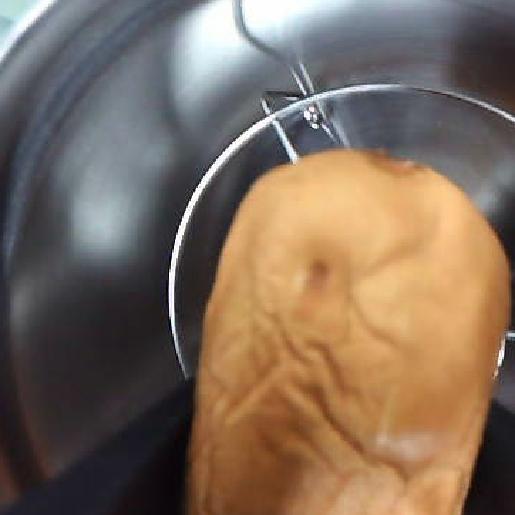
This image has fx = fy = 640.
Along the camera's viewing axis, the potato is 3.2 inches out.
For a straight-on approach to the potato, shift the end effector 0.1 inches to the right and 1.1 inches up.
